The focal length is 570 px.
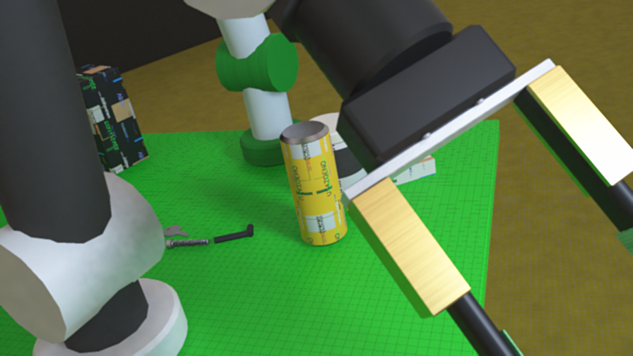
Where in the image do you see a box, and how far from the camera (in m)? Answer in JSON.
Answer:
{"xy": [111, 118], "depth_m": 0.898}

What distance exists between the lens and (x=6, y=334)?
599 mm

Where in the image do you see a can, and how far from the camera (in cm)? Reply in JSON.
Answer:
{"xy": [314, 182], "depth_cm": 59.5}

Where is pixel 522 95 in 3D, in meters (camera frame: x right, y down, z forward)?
(0.107, -0.043, 0.297)

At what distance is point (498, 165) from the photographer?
2.019 m

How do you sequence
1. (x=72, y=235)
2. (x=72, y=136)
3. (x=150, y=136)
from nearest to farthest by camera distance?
1. (x=72, y=136)
2. (x=72, y=235)
3. (x=150, y=136)

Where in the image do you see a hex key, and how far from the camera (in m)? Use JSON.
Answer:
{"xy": [235, 235], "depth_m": 0.680}

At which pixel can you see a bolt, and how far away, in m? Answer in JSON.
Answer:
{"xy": [186, 243], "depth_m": 0.681}

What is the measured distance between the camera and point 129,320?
503mm

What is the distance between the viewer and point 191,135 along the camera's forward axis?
101.5 centimetres

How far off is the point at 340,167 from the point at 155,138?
1.593 feet

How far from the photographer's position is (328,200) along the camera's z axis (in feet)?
1.997

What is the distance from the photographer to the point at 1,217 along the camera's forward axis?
33.75 inches

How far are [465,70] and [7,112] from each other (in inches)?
11.66

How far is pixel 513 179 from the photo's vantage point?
1.920 metres

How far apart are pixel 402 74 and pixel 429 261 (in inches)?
3.65

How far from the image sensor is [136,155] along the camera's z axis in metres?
0.944

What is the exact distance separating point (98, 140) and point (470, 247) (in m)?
0.603

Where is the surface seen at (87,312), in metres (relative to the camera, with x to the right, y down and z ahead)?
(-0.184, 0.108, 0.457)

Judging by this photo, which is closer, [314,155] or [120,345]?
[120,345]

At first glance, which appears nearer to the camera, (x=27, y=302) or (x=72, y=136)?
(x=72, y=136)
